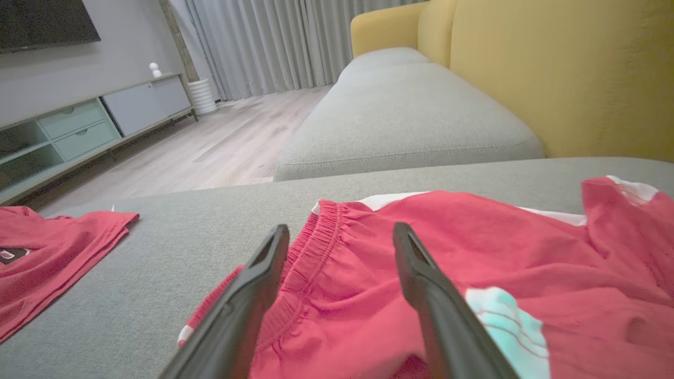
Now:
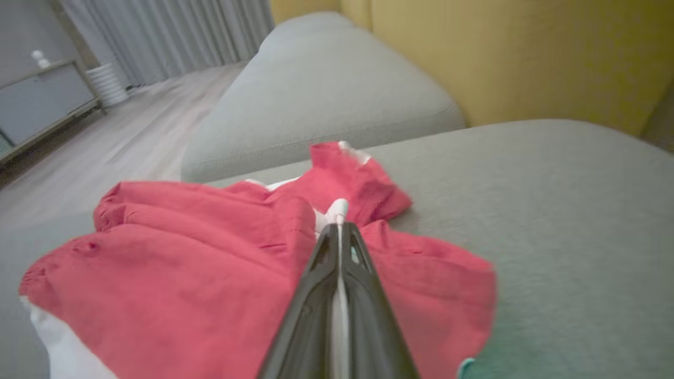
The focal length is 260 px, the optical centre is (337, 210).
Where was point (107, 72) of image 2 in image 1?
[204, 86]
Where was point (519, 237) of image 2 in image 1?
hidden
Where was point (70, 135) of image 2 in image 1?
[167, 134]
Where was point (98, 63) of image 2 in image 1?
[198, 77]
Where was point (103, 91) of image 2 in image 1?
[198, 101]
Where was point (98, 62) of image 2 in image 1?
[198, 77]
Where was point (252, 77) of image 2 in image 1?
[339, 99]
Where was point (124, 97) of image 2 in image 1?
[213, 108]
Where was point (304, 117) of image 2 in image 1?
[389, 135]
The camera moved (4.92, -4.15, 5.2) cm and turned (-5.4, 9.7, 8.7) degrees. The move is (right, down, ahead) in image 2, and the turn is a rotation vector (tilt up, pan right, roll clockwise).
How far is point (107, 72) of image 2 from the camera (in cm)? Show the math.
Same point in image 1: (204, 86)
Lens distortion: too large to triangulate
Estimated depth: about 240.2 cm
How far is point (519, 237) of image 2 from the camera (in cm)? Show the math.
Same point in image 1: hidden, so can't triangulate
Estimated depth: about 17.6 cm
